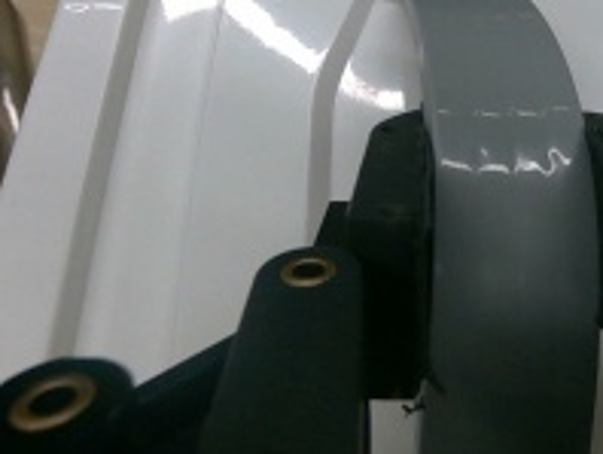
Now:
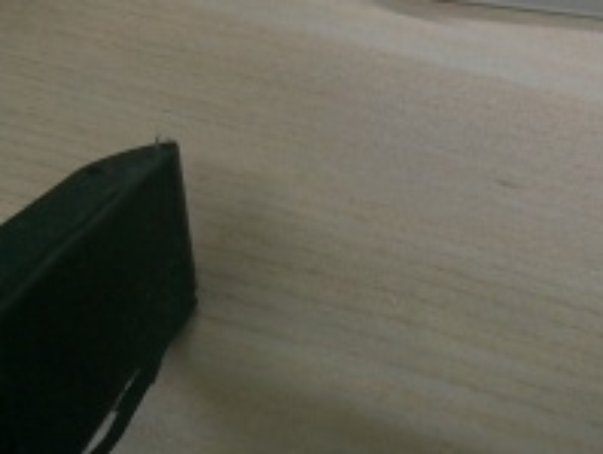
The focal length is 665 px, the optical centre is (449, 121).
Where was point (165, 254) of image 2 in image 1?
on the gripper
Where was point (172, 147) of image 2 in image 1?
on the gripper
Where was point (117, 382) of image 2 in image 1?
on the gripper
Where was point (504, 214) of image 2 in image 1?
out of view
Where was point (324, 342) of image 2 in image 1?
out of view
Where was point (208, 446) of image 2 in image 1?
out of view
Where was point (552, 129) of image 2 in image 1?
out of view
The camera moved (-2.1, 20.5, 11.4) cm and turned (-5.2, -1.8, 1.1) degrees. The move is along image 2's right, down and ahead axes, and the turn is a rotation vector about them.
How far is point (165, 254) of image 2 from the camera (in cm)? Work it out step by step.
Same point in image 1: it moves with the camera, so can't triangulate
Depth by eye: about 7.5 cm
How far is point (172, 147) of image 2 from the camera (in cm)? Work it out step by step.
Same point in image 1: it moves with the camera, so can't triangulate
Depth by eye: about 7.8 cm
